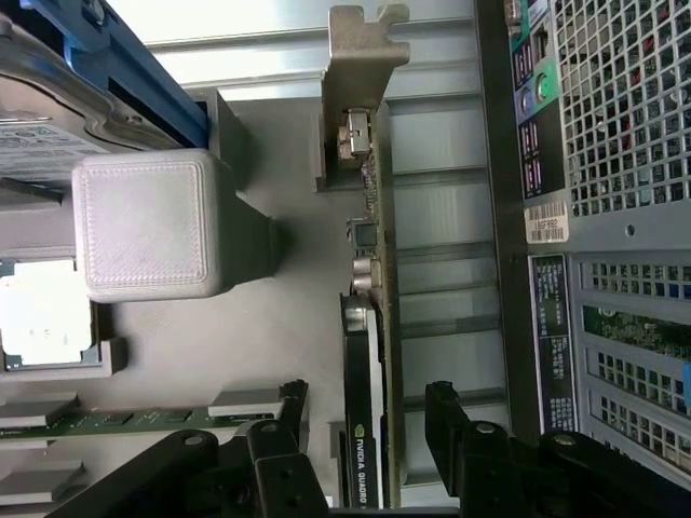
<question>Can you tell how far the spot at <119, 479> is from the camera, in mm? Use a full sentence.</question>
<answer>The camera depth at the spot at <119, 479> is 82 millimetres.</answer>
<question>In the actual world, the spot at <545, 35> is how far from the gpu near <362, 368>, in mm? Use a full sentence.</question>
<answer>The spot at <545, 35> and the gpu near <362, 368> are 156 millimetres apart.</answer>
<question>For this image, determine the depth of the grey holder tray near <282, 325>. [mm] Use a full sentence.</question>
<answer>By my estimate, the grey holder tray near <282, 325> is 223 millimetres from the camera.</answer>
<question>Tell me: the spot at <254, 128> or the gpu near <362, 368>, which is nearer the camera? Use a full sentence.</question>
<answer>Measured from the camera, the closer of the spot at <254, 128> and the gpu near <362, 368> is the gpu near <362, 368>.</answer>
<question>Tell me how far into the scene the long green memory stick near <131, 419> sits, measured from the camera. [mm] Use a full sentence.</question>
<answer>The distance from the camera to the long green memory stick near <131, 419> is 205 millimetres.</answer>
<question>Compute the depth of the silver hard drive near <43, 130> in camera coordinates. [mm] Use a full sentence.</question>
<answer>Along the camera's viewing axis, the silver hard drive near <43, 130> is 124 millimetres out.</answer>
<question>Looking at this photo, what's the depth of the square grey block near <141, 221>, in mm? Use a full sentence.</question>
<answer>The square grey block near <141, 221> sits 80 millimetres from the camera.</answer>
